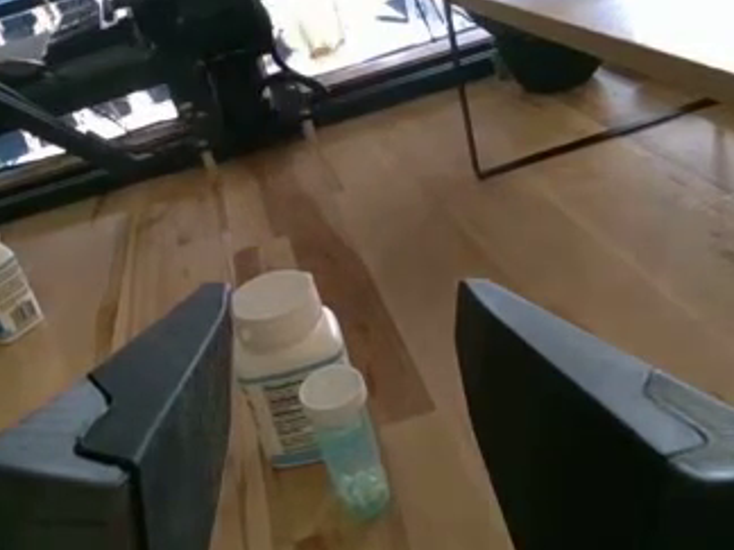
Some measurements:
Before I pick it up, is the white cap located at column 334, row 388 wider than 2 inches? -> nope
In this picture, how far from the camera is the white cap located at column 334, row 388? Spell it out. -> twelve inches
